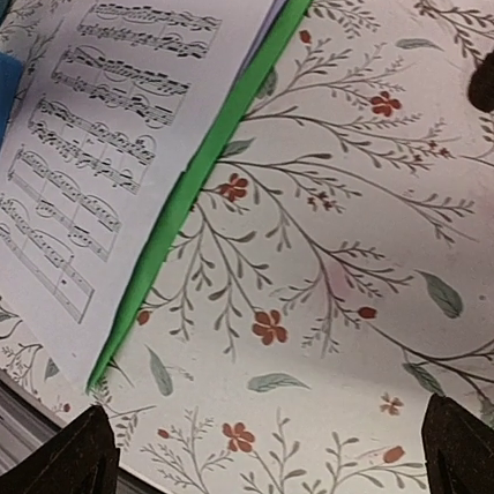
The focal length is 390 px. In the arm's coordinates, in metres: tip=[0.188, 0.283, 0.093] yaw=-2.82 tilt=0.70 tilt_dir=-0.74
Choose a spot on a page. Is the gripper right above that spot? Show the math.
Page: pixel (139, 68)
Where the gripper would land: (340, 366)
Offset right in the image: about -0.124 m
Offset up in the image: about 0.184 m
Image right, in the arm's axes = (cos(yaw), sin(yaw)) = (cos(-2.82), sin(-2.82)) = (-0.949, -0.316)
Image up, in the arm's axes = (-sin(yaw), cos(yaw)) = (0.316, -0.949)
Move = offset right * image right + offset up * image up = -0.124 * (-0.949, -0.316) + 0.184 * (0.316, -0.949) = (0.176, -0.135) m
New position = tip + move = (0.188, 0.283) + (0.176, -0.135) = (0.364, 0.148) m
Distance to move = sqrt(0.176^2 + (-0.135)^2) = 0.222 m
Lined up (within 0.02 m)? 0.222 >= 0.02, so no
